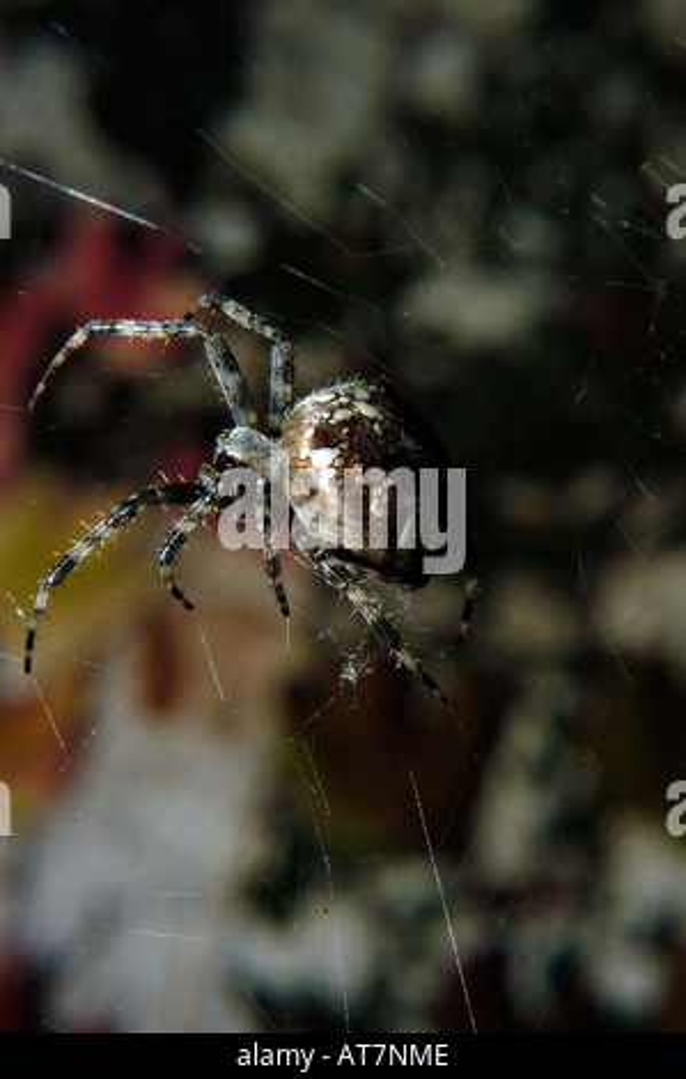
I'm about to grab the spider at (x=290, y=430). How wide is it? Approx. 0.024 meters.
Can you tell how far the spider at (x=290, y=430) is from the camera? Approx. 0.061 meters.
